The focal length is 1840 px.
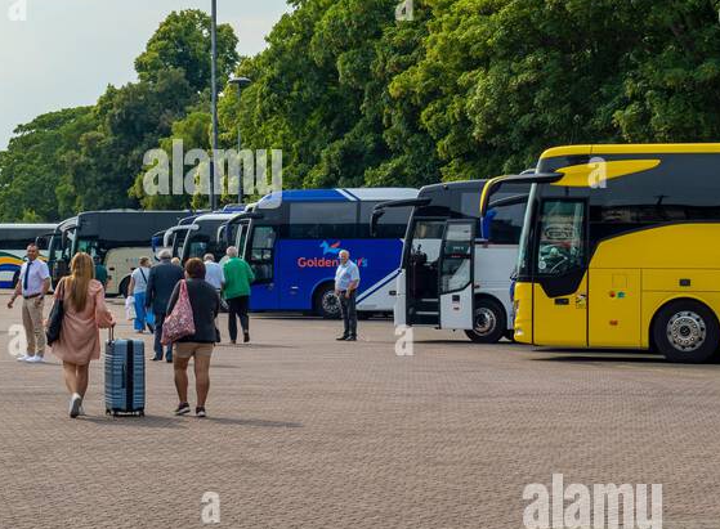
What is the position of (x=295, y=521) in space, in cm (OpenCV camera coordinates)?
(-37, 146, 1046)

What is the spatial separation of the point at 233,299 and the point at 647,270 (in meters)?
7.92

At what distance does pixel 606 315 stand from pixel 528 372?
3300mm

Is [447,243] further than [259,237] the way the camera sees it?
No

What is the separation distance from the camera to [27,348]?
92.8ft

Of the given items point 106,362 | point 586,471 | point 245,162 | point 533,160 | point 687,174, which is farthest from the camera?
point 245,162

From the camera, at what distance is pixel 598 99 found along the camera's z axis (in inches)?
1731

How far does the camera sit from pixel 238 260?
105ft

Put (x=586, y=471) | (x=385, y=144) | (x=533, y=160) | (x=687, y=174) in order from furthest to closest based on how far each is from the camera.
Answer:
(x=385, y=144) → (x=533, y=160) → (x=687, y=174) → (x=586, y=471)

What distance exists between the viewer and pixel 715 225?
90.0 ft

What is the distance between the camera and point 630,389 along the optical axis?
71.9 ft

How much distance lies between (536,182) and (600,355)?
3437 mm

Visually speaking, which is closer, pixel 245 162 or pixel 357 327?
pixel 357 327

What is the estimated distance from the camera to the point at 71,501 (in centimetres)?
1120

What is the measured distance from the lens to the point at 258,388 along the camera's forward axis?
2175cm

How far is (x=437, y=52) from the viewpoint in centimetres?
4895

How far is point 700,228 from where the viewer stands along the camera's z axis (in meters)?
27.6

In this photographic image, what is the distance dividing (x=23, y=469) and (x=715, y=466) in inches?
196

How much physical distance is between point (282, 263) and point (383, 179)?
35.0 ft

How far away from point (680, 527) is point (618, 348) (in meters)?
18.8

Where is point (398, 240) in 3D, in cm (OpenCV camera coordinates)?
(98, -63, 4735)

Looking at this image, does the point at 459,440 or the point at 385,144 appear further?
the point at 385,144

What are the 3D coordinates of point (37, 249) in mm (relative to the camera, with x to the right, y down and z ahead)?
(-4837, -230, 27372)
